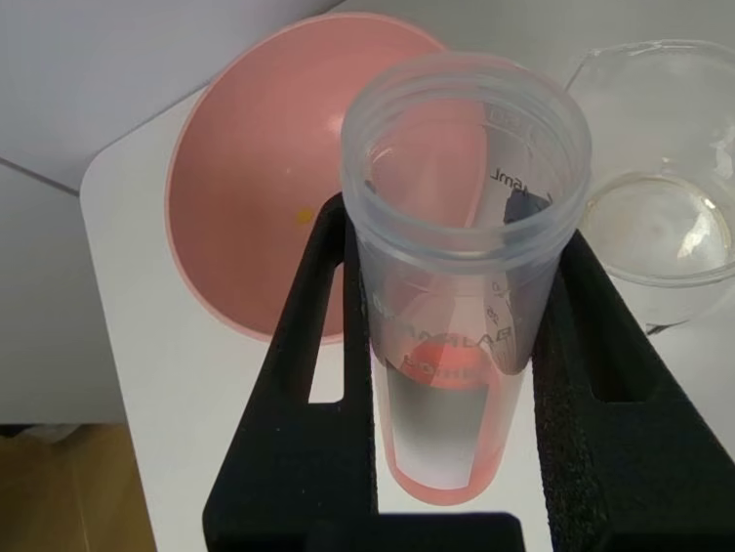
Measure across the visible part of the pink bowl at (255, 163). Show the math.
True span: about 14.2 cm
Edges: (191, 289), (358, 13)
Apparent span = sqrt((358 - 191)^2 + (289 - 13)^2) = 323 px
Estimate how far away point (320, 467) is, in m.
0.07
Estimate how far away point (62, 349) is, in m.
0.65
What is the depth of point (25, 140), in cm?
37.2
